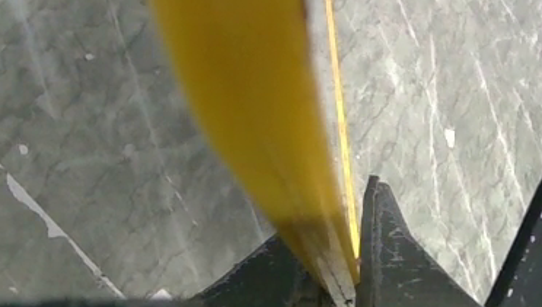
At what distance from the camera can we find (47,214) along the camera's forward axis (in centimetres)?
19.7

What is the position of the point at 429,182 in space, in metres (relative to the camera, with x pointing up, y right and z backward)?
(-0.014, 0.078, -0.302)

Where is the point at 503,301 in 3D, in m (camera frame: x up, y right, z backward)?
(-0.079, 0.123, -0.320)

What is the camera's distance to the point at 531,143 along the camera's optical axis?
36.7cm

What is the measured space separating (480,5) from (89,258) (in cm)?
26.7

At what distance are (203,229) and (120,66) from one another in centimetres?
6.2

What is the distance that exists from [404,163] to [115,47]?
142 millimetres

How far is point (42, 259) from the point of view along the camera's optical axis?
19.4 cm

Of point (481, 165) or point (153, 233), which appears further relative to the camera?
point (481, 165)

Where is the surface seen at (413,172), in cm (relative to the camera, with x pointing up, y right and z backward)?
(-0.9, 6.9, -29.6)

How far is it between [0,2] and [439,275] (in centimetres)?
16.4

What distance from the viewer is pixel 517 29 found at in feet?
1.256

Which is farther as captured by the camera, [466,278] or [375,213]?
[466,278]

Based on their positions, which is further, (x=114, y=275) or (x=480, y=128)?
(x=480, y=128)

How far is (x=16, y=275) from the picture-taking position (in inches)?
7.47

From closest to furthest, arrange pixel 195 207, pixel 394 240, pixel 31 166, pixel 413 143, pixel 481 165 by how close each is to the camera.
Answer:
pixel 394 240 < pixel 31 166 < pixel 195 207 < pixel 413 143 < pixel 481 165

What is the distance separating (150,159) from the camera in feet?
0.718

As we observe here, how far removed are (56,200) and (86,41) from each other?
0.169 feet

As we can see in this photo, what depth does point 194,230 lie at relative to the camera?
22.4cm

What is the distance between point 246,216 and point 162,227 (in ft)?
0.109

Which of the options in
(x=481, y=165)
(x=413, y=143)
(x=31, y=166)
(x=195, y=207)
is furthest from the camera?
(x=481, y=165)

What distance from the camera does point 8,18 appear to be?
0.200 metres

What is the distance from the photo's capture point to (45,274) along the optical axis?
194 millimetres
